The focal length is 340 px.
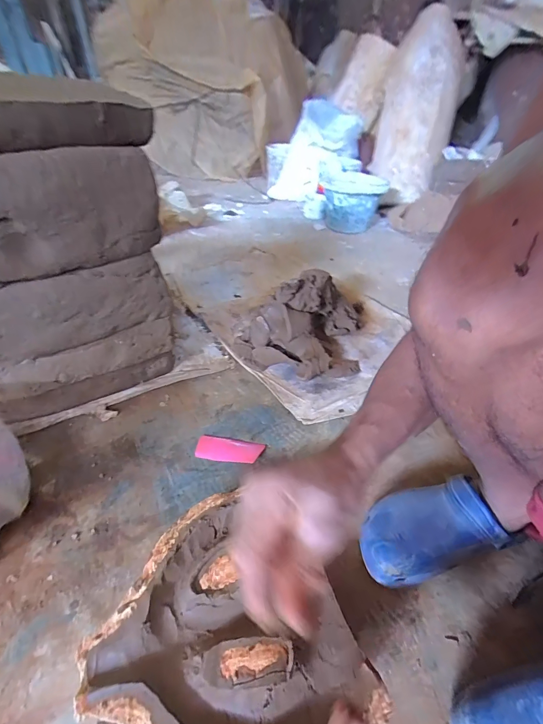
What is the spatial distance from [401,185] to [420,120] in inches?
9.15

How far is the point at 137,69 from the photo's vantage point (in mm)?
1816

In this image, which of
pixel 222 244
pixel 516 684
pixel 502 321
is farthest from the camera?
pixel 222 244

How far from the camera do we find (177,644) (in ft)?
1.02

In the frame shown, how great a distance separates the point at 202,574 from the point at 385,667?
0.733ft

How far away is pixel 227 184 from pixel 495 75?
117.0cm

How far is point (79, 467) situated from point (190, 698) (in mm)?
352

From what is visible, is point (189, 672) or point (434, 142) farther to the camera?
point (434, 142)

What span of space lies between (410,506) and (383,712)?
22.1 cm

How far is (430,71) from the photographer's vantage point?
1.39 meters

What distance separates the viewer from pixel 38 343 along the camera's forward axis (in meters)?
0.49

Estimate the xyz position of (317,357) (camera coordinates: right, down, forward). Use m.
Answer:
(0.092, 0.002, 0.675)

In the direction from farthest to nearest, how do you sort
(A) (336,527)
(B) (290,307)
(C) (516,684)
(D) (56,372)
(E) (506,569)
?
(B) (290,307) → (D) (56,372) → (E) (506,569) → (C) (516,684) → (A) (336,527)

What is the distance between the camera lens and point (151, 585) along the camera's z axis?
34.0 centimetres

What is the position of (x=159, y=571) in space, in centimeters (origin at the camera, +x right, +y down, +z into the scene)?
(-12.3, 23.6, 35.0)

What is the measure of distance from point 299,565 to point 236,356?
1.809 feet

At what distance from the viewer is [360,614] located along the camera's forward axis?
37.1cm

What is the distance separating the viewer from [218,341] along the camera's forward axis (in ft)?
2.55

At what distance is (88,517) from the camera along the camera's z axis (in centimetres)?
44.9

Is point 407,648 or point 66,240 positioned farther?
point 66,240

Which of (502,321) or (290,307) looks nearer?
(502,321)

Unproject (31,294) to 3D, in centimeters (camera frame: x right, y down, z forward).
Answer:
(-30.4, -7.9, 45.0)

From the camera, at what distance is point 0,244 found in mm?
404
